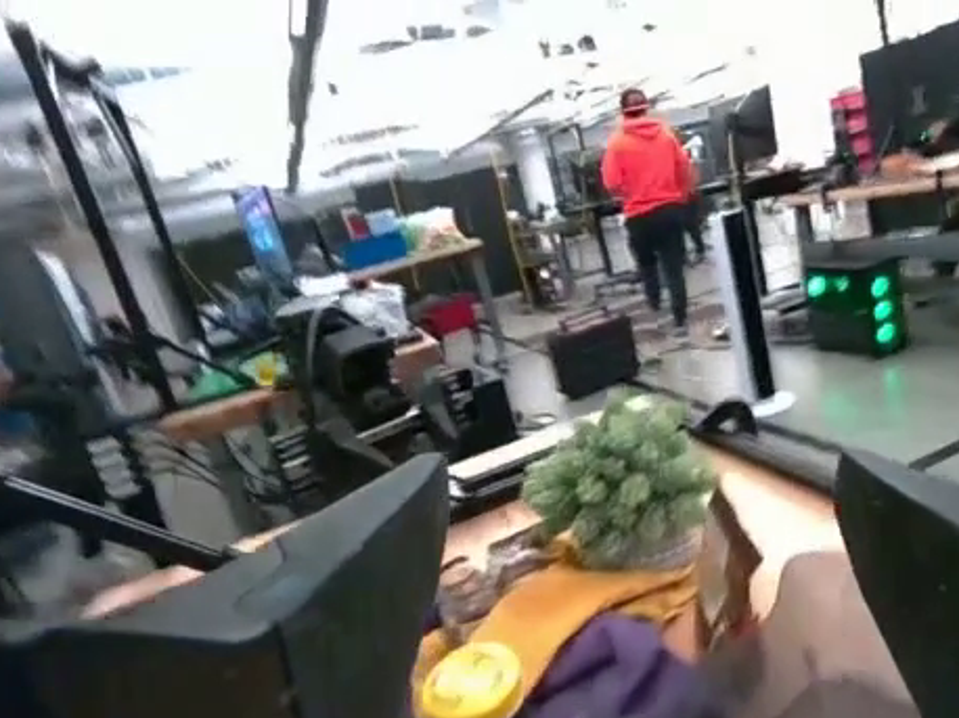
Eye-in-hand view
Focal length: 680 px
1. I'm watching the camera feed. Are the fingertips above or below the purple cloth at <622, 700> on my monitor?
Above.
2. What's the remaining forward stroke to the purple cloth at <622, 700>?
Approx. 20 cm.
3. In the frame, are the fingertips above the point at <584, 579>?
Yes.
